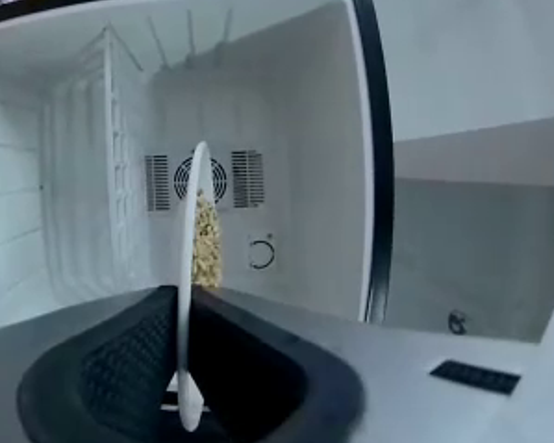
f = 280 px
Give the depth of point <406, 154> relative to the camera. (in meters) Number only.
1.558
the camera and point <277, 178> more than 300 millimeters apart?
Yes
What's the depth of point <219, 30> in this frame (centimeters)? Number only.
24.4
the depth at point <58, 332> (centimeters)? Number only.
6.2
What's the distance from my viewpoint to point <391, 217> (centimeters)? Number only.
26.0
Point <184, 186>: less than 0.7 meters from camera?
Yes
